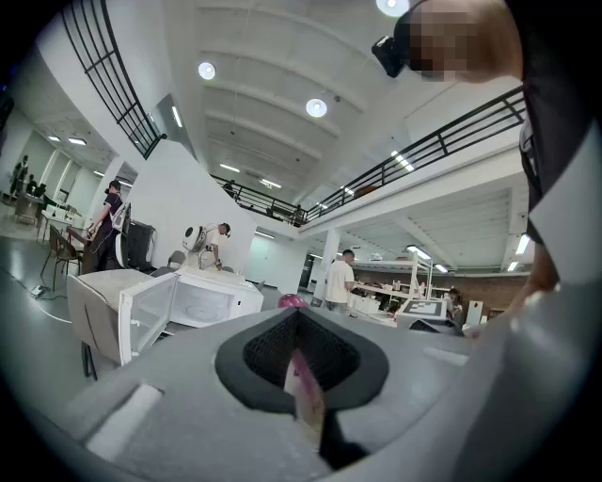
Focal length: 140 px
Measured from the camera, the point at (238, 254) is 3.34 metres away.
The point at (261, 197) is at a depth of 5.23 metres.
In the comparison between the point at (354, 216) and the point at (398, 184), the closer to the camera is the point at (398, 184).
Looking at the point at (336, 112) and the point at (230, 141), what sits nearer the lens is the point at (336, 112).
